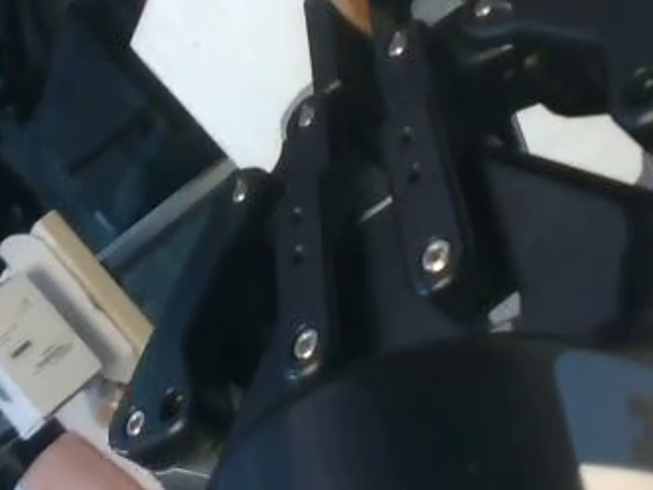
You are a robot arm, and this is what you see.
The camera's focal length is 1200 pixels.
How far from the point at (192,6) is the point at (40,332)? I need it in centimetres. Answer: Close to 69.0 cm.
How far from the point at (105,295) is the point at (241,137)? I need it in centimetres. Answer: Close to 63.4 cm.
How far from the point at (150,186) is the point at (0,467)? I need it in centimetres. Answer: Close to 286.8 cm.
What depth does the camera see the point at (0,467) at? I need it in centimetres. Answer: 429.8 cm.
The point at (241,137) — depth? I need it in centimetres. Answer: The point at (241,137) sits about 77.0 cm away.
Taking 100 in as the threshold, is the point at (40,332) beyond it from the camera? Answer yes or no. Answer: no
